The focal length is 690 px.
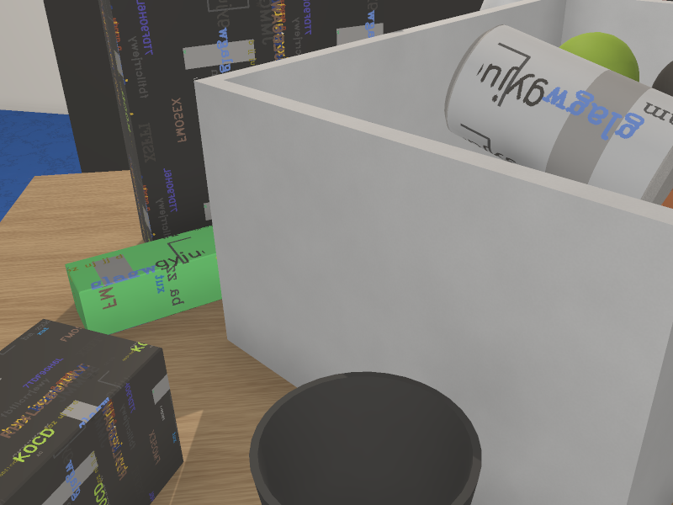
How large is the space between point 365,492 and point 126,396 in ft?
0.367

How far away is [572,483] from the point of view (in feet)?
0.893

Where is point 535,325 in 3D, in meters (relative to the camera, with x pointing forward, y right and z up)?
(0.257, 0.075, -0.027)

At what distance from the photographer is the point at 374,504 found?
0.296 meters

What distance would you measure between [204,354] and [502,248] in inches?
9.48

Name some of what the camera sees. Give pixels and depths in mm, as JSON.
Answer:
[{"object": "can", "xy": [562, 114], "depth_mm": 342}]

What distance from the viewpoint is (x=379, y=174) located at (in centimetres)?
28.8

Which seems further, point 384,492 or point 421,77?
point 421,77

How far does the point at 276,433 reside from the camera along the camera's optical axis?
0.851 ft

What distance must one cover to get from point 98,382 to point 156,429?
0.142 ft

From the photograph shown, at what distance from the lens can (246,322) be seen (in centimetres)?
42.1

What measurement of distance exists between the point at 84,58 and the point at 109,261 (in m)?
0.480

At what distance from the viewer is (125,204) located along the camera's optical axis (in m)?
0.638

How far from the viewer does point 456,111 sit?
377mm

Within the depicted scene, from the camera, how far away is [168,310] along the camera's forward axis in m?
0.472

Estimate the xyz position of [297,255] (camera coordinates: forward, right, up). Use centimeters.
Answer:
(35.5, -2.0, -0.2)

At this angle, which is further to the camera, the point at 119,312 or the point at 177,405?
the point at 119,312
